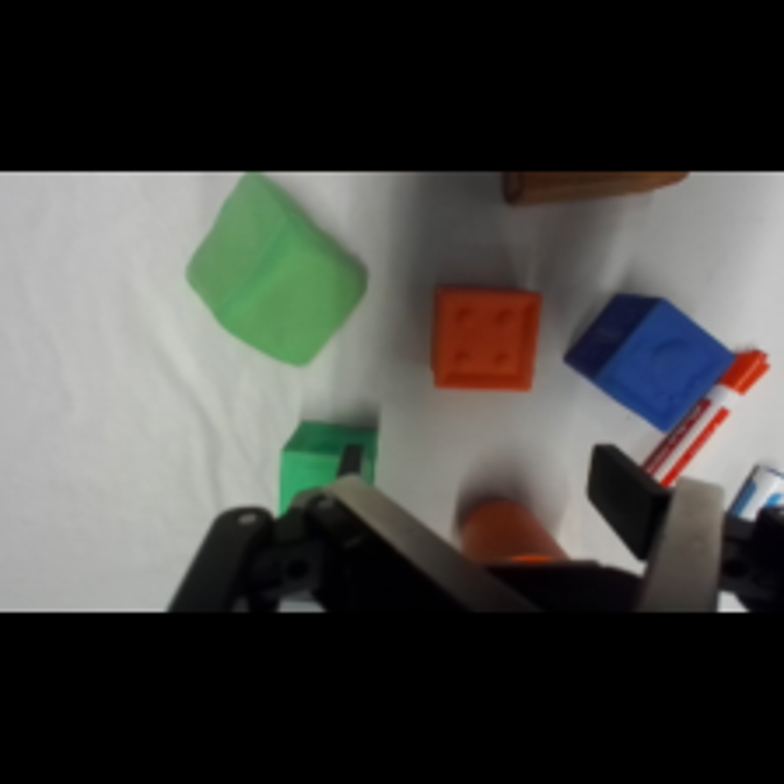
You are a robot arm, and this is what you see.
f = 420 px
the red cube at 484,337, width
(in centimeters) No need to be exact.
~6 centimeters

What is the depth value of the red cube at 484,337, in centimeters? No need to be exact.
~24 centimeters

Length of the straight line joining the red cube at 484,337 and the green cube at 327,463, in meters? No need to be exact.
~0.12 meters

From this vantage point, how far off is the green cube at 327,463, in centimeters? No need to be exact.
~26 centimeters

